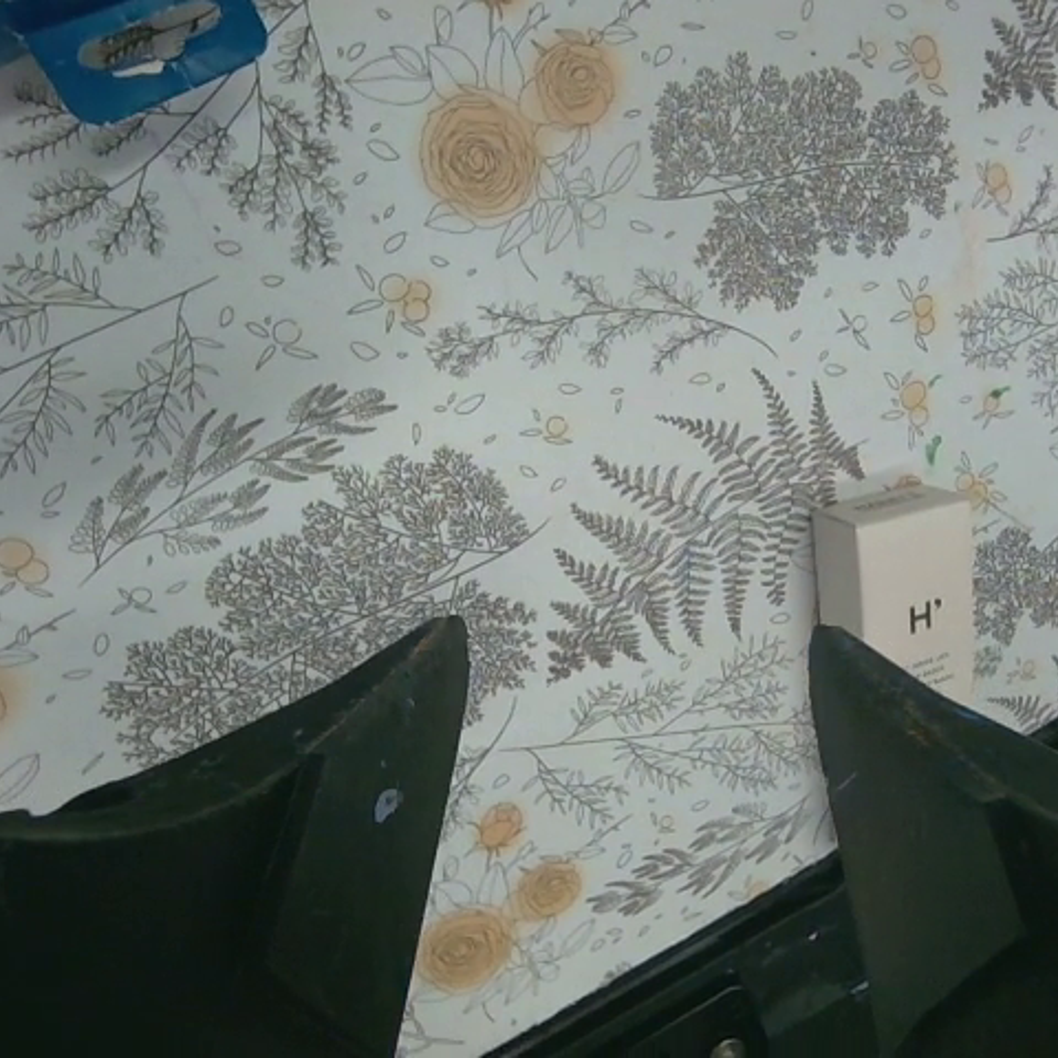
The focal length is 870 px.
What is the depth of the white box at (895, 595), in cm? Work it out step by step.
True size ≈ 6.4 cm
Endpoints: (818, 595), (973, 595)
Size in pixels = 973 - 818 = 155 px
Distance = focal length * true size / size in pixels = 870 * 6.4 / 155 = 35.9 cm
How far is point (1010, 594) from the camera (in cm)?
41.4
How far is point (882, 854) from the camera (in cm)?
10.4
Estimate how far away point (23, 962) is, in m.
0.049
